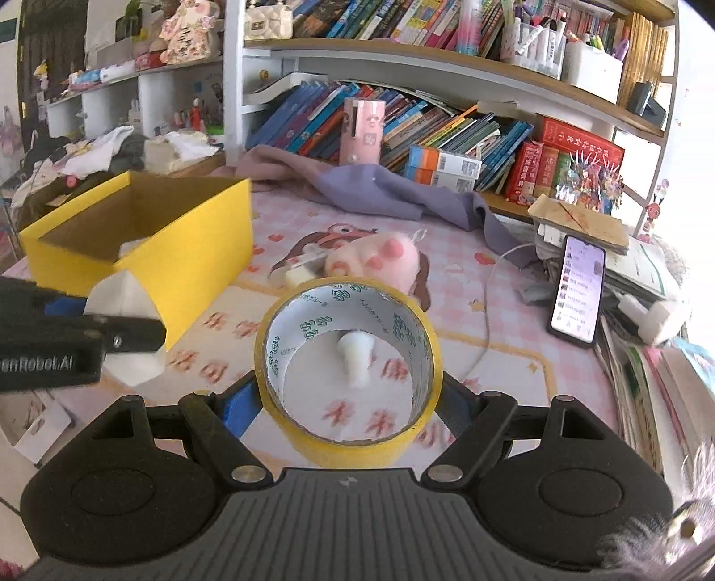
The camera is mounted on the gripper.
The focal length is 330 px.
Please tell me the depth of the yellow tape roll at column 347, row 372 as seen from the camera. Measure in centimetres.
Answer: Somewhere near 30.4 cm.
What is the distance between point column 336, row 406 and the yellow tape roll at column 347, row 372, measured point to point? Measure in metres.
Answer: ~0.040 m
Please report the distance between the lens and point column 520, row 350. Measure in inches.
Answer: Somewhere near 13.4 in.
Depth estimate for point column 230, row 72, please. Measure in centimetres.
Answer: The camera is 57.4 cm from point column 230, row 72.
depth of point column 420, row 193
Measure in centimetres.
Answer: Depth: 56.8 cm.
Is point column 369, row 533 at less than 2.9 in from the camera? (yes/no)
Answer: Yes.
